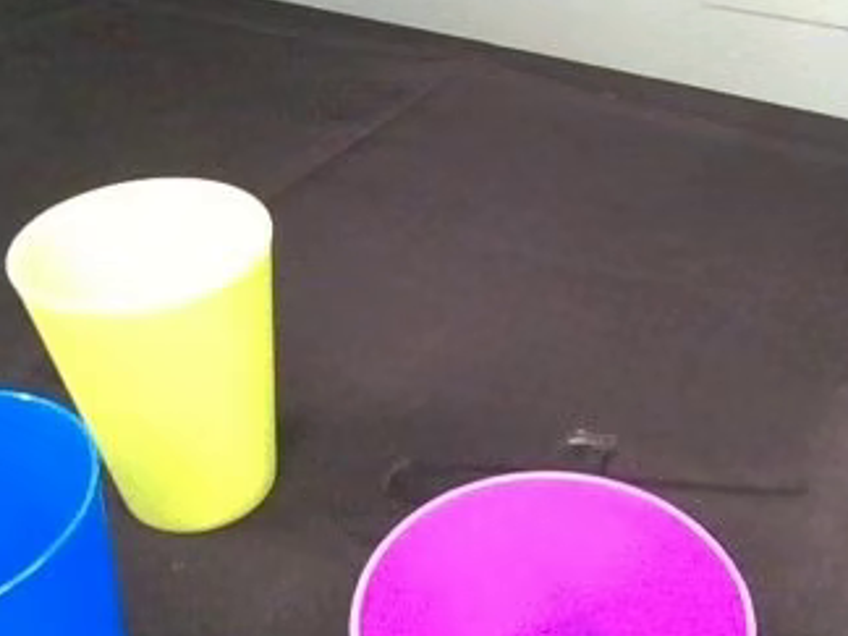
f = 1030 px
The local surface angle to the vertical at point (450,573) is 5 degrees.
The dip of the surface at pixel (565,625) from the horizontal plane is 85 degrees.
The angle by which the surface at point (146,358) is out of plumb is 7 degrees.
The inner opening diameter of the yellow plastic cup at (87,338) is 6 centimetres.
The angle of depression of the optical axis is 35 degrees.
